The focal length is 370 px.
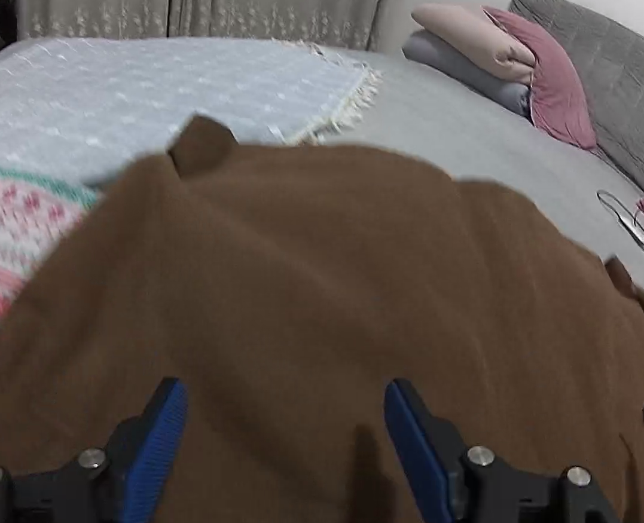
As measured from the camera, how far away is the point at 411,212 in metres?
0.264

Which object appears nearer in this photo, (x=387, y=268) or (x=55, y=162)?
(x=387, y=268)

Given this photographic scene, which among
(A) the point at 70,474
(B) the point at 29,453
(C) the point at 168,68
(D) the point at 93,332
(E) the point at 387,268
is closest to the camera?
(A) the point at 70,474

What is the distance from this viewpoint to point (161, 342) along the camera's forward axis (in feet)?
0.505

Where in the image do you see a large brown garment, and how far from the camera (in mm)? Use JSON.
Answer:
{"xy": [299, 305], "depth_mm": 182}

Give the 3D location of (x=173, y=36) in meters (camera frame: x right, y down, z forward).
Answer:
(-0.709, -1.166, 1.499)

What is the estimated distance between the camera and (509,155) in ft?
2.313

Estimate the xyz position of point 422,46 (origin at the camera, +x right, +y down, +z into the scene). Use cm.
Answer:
(46.2, -95.1, 138.6)

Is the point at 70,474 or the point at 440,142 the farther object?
the point at 440,142

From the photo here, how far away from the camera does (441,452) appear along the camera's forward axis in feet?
0.255

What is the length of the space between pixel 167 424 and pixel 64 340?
0.086 metres

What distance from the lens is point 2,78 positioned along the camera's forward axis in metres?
0.487

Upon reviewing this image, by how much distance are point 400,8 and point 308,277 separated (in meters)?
2.465

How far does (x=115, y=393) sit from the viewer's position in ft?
0.426

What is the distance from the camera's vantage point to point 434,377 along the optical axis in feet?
0.574

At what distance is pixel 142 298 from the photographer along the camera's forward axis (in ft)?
0.548

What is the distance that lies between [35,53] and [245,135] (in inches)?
28.24

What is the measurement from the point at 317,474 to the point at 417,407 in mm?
58

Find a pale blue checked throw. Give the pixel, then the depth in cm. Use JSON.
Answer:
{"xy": [155, 95], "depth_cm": 49.5}
